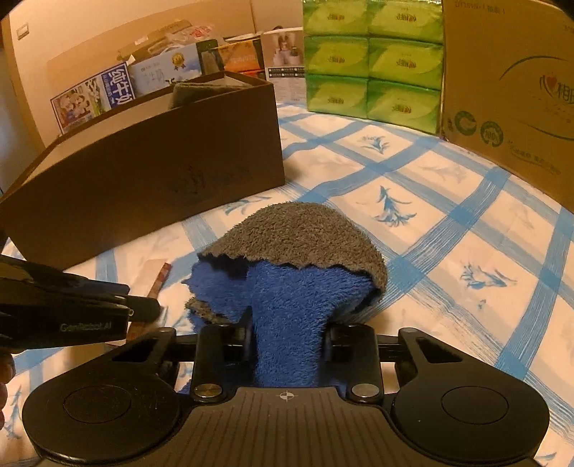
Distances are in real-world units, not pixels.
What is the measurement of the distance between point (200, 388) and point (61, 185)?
0.258m

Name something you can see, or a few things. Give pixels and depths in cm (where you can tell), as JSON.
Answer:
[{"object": "big cardboard carton", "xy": [513, 89]}, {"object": "checked bed cover", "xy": [430, 223], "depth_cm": 22.9}]

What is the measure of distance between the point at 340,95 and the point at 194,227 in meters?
0.375

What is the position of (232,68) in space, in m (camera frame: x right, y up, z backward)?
(-0.147, 0.484, -0.596)

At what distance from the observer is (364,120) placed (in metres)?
0.436

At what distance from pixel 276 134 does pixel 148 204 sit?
5.91 inches

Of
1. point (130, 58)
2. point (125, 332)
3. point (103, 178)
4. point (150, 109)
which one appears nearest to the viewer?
point (125, 332)

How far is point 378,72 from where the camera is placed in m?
0.372

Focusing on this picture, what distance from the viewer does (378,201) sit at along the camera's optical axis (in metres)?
0.261

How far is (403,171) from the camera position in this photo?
29.7cm

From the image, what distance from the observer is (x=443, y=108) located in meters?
0.343

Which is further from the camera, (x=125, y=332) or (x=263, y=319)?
(x=125, y=332)

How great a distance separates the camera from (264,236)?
0.138m

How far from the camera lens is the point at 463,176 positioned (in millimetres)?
277

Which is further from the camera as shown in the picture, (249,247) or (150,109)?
(150,109)

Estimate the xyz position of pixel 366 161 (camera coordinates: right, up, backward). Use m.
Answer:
(0.102, 0.111, -0.321)

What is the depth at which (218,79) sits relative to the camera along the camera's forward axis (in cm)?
39.0

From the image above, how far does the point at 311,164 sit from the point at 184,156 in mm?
162
